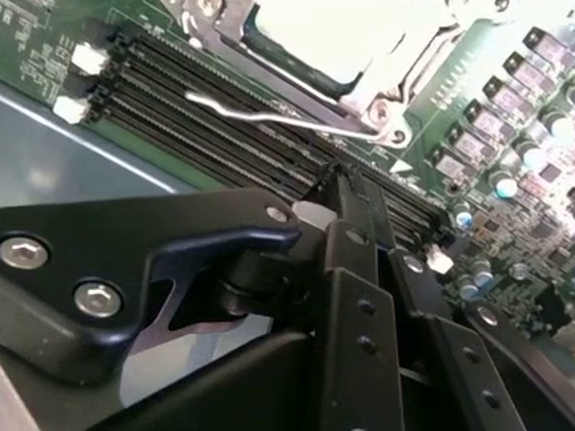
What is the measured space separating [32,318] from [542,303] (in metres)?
0.221

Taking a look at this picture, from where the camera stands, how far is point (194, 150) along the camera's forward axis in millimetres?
209

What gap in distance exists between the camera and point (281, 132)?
20.2cm

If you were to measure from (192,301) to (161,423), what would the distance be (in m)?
0.045

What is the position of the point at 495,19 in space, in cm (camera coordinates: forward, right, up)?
(17.6, 7.0, 6.6)

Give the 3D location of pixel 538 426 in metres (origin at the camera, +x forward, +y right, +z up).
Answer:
(0.094, 0.046, -0.039)

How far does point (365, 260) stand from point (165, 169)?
0.128m

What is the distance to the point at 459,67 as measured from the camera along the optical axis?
186mm

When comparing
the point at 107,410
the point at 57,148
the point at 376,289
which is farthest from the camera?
the point at 57,148

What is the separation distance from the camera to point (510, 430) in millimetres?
75

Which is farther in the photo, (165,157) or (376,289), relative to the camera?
(165,157)

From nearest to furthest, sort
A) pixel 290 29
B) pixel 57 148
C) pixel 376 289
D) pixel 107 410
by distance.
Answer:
1. pixel 107 410
2. pixel 376 289
3. pixel 290 29
4. pixel 57 148

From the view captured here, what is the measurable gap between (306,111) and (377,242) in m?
0.088

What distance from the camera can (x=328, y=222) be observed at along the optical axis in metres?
0.129

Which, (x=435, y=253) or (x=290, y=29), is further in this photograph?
(x=435, y=253)

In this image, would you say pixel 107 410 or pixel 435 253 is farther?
pixel 435 253

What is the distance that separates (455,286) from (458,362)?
0.155 meters

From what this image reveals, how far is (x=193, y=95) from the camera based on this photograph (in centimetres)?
19.7

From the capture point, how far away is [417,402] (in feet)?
0.277

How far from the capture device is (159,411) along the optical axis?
64mm

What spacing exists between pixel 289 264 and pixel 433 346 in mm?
33

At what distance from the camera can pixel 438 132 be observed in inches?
7.85

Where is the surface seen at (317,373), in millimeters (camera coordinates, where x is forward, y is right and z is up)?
(75, 4, -23)
